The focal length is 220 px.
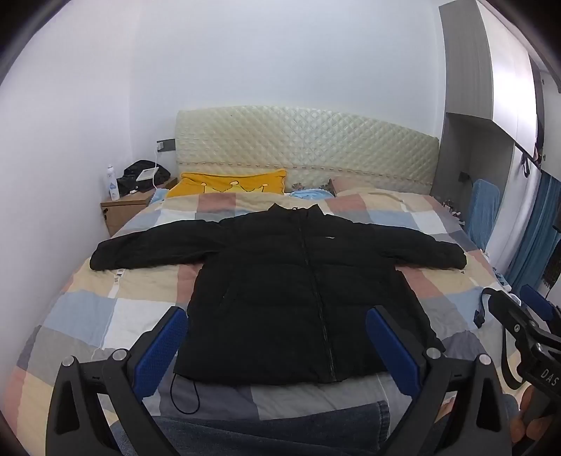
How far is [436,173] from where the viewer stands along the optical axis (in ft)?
3.88

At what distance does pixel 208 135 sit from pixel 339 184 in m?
0.83

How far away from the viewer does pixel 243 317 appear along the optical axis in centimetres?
41.7

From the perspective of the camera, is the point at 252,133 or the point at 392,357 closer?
the point at 392,357

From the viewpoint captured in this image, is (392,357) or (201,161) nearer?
(392,357)

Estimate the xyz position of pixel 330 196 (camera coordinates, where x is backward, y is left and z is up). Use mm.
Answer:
(-1143, -285, 265)

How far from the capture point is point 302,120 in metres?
1.09

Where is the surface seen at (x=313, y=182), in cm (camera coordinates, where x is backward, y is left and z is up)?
(-126.8, -21.4, 37.7)

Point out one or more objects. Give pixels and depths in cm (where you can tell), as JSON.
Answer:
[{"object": "nightstand", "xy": [122, 207], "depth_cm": 103.6}, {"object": "black puffer jacket", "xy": [288, 284], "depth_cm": 51.6}, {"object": "checked bedspread", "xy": [116, 309], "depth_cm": 43.2}, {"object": "wardrobe", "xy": [491, 87]}]

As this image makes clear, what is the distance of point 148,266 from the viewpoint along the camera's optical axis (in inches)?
22.57

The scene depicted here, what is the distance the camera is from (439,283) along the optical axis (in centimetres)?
58.5

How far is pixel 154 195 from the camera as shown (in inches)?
42.90

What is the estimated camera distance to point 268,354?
34.2cm

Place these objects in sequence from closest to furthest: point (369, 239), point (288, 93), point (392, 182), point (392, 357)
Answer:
1. point (392, 357)
2. point (369, 239)
3. point (288, 93)
4. point (392, 182)

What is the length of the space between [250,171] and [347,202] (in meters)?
0.59

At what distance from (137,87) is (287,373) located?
6.003 ft

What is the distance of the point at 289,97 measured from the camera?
108.5 cm

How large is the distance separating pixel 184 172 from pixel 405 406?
56.90 inches
